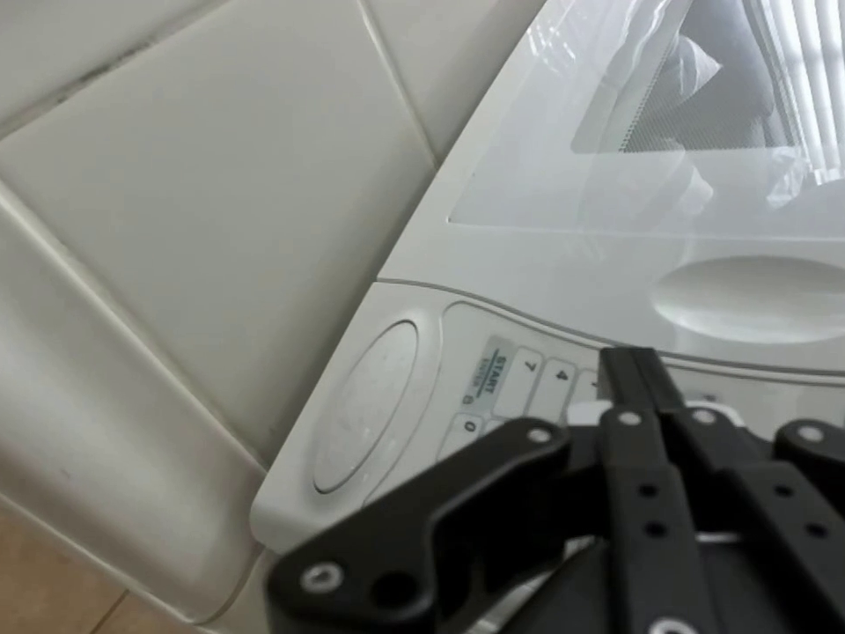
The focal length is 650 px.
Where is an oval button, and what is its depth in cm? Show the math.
Position in the image: (353, 421)
Opposite edges: (313, 480), (415, 328)
Apparent span = sqrt((415 - 313)^2 + (480 - 328)^2) = 183 px
Actual span: about 6.0 cm
Depth = focal length * actual span / apparent span = 650 * 6.0 / 183 = 21.3 cm
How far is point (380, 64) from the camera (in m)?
0.266
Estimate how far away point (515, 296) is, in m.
0.220
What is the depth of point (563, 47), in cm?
30.6
